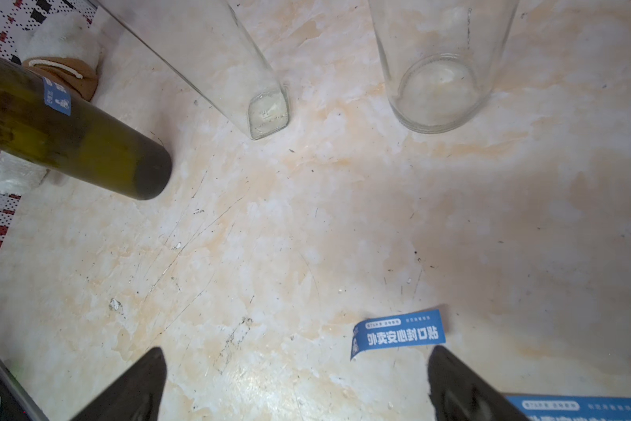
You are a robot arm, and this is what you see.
1. left/right distance from the fingertips to the bottle at x=2, y=104
a: left by 24 centimeters b: right by 24 centimeters
a
2. left/right distance from the fingertips to the small blue sticker at x=57, y=98
a: left by 23 centimeters b: right by 23 centimeters
a
3. left/right distance from the fingertips to the blue label at x=418, y=327
a: left by 9 centimeters b: right by 9 centimeters
b
4. How far ahead of your fingertips is the small blue sticker at x=57, y=98, counting only the way the gripper faces?
a: 89 centimeters b: 21 centimeters c: 43 centimeters
b
5. the depth at the blue label at x=418, y=327?
a: 19 centimeters b: 39 centimeters
a
6. In the gripper's frame of reference, is the bottle at x=2, y=104 up or down from the jaws' axis, and how much?
a: down by 7 centimeters b: up by 7 centimeters
b
